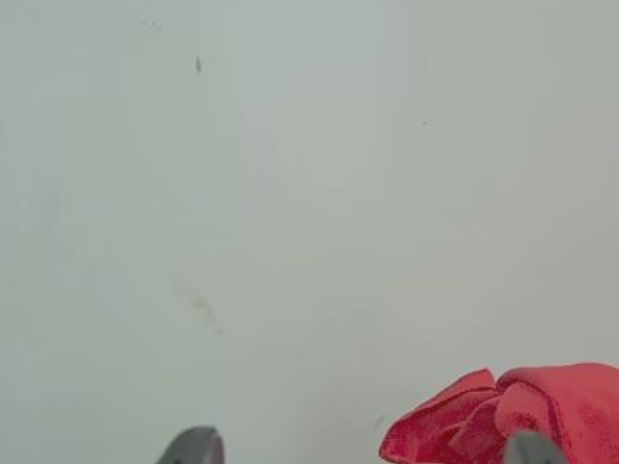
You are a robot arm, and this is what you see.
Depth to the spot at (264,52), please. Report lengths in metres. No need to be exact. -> 0.52 m
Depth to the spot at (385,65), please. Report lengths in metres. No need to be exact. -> 0.53 m
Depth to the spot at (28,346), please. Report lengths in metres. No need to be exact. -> 0.54 m
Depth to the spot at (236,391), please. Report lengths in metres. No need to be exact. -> 0.56 m
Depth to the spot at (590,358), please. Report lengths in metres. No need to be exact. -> 0.59 m
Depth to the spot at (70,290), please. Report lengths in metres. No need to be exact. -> 0.53 m
